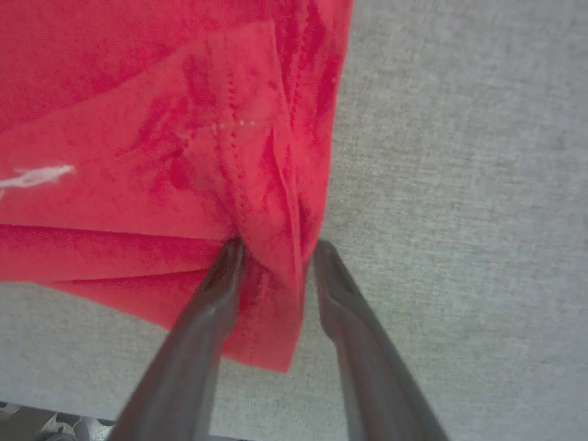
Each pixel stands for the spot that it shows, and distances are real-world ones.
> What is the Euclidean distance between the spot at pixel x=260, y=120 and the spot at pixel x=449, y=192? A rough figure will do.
6 centimeters
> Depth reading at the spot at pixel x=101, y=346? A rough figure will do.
11 centimeters
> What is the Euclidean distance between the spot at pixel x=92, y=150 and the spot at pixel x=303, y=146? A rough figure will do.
7 centimeters
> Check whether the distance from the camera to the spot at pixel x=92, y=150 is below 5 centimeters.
no
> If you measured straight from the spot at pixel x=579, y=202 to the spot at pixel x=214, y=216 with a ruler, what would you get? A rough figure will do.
12 centimeters
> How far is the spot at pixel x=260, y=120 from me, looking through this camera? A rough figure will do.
9 centimeters
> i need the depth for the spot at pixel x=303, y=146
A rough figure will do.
9 centimeters
